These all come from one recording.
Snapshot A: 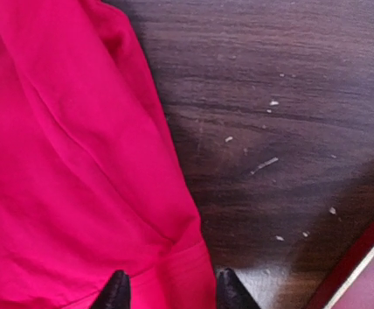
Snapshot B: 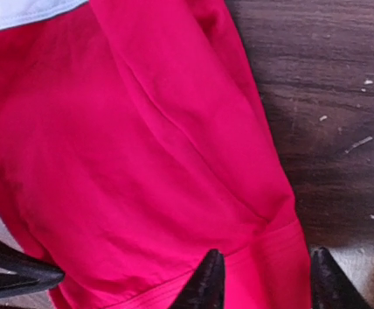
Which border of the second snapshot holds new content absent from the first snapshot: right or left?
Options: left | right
left
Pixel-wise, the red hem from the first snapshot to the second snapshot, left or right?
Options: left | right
right
